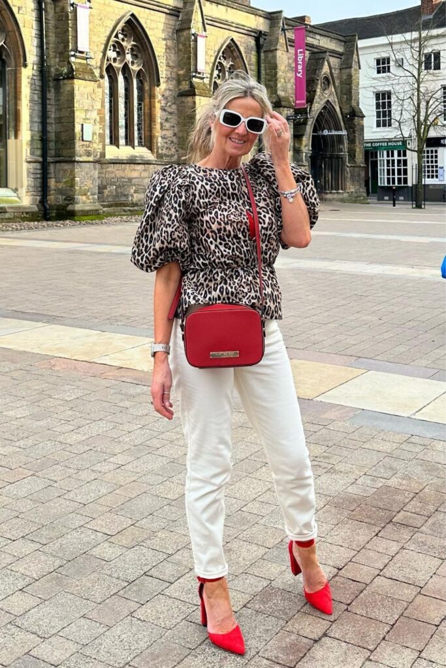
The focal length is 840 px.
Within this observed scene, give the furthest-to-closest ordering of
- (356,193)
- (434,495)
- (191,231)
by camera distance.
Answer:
(356,193), (434,495), (191,231)

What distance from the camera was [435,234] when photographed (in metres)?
21.7

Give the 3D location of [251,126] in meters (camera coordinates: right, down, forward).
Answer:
(0.10, -0.74, 2.97)

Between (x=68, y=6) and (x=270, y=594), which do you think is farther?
(x=68, y=6)

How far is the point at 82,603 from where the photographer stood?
3.27 meters

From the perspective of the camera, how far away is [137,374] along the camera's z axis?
7.00 m

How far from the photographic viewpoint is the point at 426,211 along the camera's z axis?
36.2 meters

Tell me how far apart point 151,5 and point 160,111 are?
148 inches

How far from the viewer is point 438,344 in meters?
8.16

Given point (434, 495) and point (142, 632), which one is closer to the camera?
point (142, 632)

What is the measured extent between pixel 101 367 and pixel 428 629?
4619 mm

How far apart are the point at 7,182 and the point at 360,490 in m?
24.0

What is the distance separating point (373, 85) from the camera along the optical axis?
5572 centimetres

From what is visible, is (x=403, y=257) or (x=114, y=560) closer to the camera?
(x=114, y=560)

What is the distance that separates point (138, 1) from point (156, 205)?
2921 cm

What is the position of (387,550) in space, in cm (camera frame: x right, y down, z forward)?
(73, 97, 372)

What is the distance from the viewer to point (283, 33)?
37281 millimetres

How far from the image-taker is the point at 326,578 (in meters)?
3.40

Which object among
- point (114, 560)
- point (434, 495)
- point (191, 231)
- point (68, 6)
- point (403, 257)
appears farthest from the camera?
point (68, 6)

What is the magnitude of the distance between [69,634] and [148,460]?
6.28ft

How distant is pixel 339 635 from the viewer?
9.90ft

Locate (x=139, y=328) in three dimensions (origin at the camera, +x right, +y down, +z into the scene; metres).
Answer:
(-0.89, -0.06, 8.95)

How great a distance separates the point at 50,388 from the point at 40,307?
157 inches
